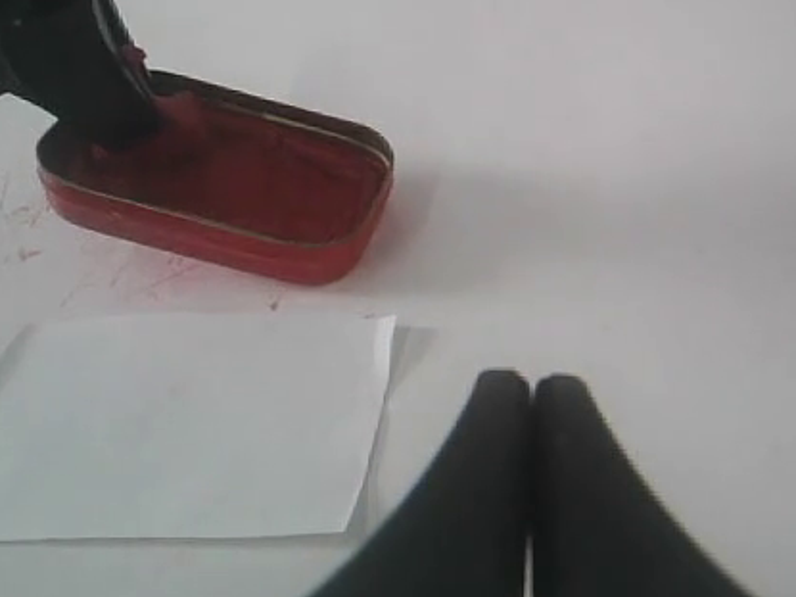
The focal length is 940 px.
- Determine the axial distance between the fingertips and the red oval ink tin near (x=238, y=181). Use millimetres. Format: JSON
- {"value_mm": 276}
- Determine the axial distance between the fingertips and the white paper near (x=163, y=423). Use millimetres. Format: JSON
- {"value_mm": 187}
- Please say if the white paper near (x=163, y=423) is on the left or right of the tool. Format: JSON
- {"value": "left"}
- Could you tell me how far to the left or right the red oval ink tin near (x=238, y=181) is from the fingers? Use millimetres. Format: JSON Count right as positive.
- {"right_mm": -120}
